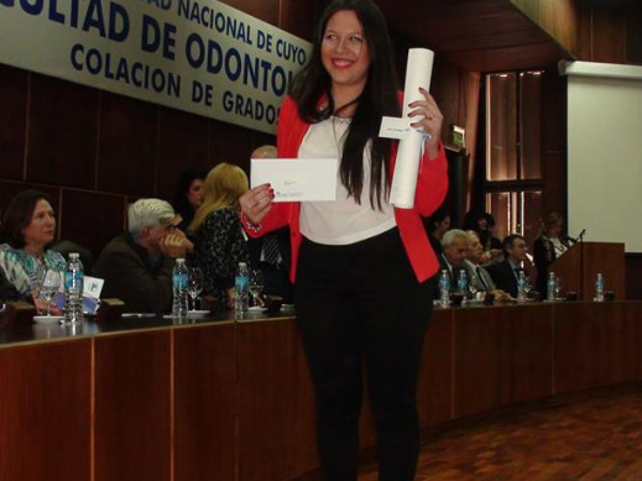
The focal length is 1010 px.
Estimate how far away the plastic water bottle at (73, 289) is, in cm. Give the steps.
Edges: (74, 252), (73, 325)
Physical span ≈ 17.8 cm
Span in the image = √((74 − 73)² + (325 − 252)²) = 73 px
Distance = focal length × physical span / span in the image = 1010 × 17.8 / 73 = 246.3 cm
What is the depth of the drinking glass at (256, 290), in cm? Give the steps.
Edges: (256, 269), (257, 306)
Physical span ≈ 13.2 cm
Span in the image = √((257 − 256)² + (306 − 269)²) = 37 px
Distance = focal length × physical span / span in the image = 1010 × 13.2 / 37 = 360.3 cm
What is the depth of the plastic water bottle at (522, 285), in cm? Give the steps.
Edges: (523, 271), (522, 303)
Physical span ≈ 20.9 cm
Span in the image = √((523 − 522)² + (303 − 271)²) = 32 px
Distance = focal length × physical span / span in the image = 1010 × 20.9 / 32 = 659.7 cm
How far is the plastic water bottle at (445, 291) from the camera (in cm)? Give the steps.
Edges: (445, 269), (444, 308)
Physical span ≈ 19.3 cm
Span in the image = √((445 − 444)² + (308 − 269)²) = 39 px
Distance = focal length × physical span / span in the image = 1010 × 19.3 / 39 = 499.8 cm
